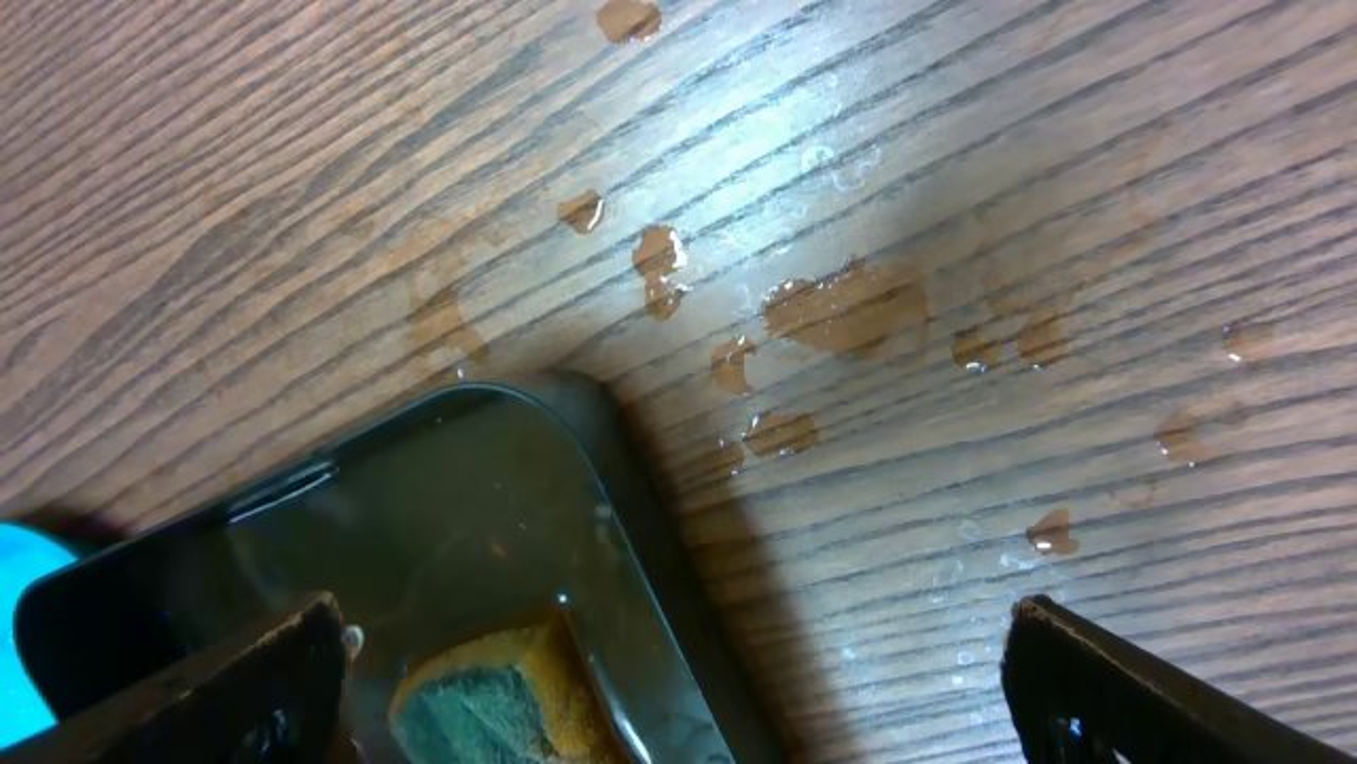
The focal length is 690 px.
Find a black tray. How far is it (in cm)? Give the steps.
Location: (469, 516)
Endpoints: (77, 564), (690, 569)
Size in pixels = sqrt((690 - 77)**2 + (569 - 564)**2) = 613 px
Real size ~ 17.4 cm
Depth = focal length * real size / size in pixels = 690 * 17.4 / 613 = 19.6 cm
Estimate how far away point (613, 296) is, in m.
0.171
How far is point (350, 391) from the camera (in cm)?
19.5
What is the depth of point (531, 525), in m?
0.189
